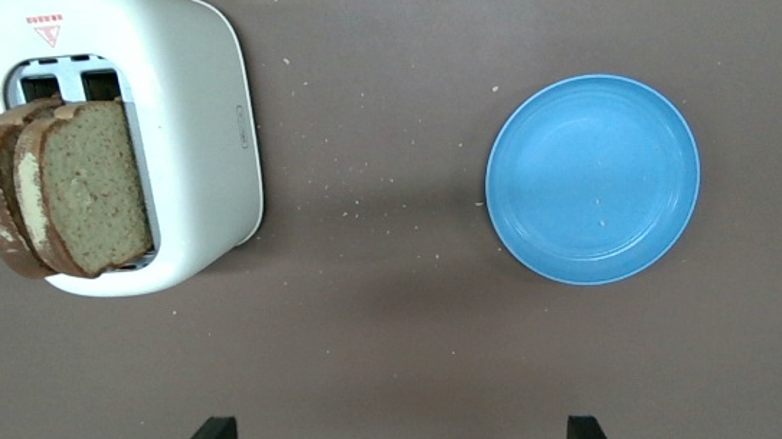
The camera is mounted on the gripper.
1. Someone facing the camera is told to glance toward the toaster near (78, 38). With 12 o'clock straight ahead, should they glance nearer 9 o'clock or 3 o'clock?
[1] 9 o'clock
[2] 3 o'clock
2
2. Which half of the frame is the better place to drop a tool that must not touch the toaster, right or left?
[1] right
[2] left
1
